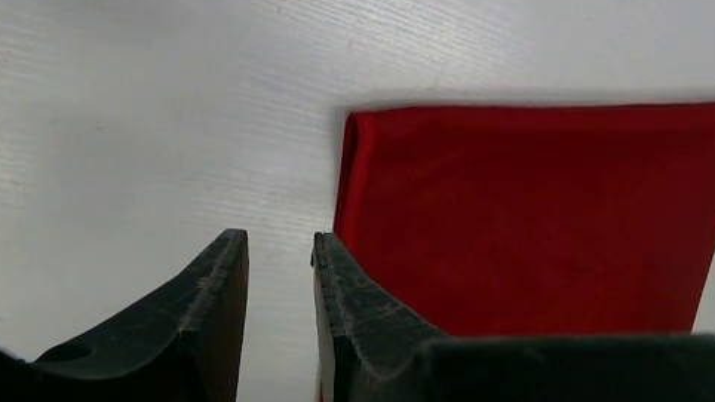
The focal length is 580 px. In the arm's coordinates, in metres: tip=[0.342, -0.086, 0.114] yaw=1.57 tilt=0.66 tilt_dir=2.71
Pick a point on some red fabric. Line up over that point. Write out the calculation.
Red fabric: at (508, 220)
Spot straight below the gripper: (211, 145)
Error right in the image ~ 0.152 m
Error up in the image ~ -0.054 m
Image right, in the arm's axes = (cos(yaw), sin(yaw)) = (cos(1.57), sin(1.57)) = (0.001, 1.000)
Image up, in the arm's axes = (-sin(yaw), cos(yaw)) = (-1.000, 0.001)
Move = error right * image right + error up * image up = 0.152 * (0.001, 1.000) + (-0.054) * (-1.000, 0.001) = (0.054, 0.152) m
New position = tip + move = (0.342, -0.086) + (0.054, 0.152) = (0.396, 0.066) m
Length of the move = sqrt(0.054**2 + 0.152**2) = 0.161 m
Lined up before moving (within 0.02 m)? 0.161 >= 0.02, so no
